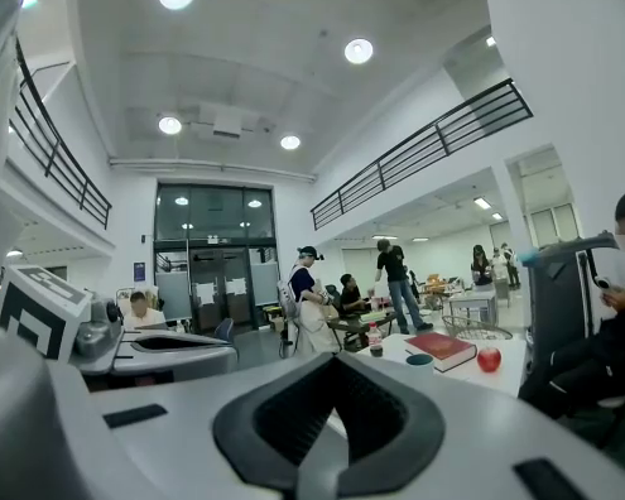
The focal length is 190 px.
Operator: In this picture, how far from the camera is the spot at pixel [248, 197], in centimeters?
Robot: It's about 605.1 centimeters away.
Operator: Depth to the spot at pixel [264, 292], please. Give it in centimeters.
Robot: I'd estimate 568.1 centimeters.
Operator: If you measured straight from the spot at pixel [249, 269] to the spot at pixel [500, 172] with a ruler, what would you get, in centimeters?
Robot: The distance is about 608.6 centimeters.
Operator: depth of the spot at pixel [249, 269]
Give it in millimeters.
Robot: Looks like 5607 millimeters.
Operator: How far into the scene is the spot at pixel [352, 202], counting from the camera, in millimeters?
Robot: It's roughly 4829 millimeters from the lens.
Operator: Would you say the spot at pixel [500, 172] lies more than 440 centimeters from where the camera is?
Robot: No
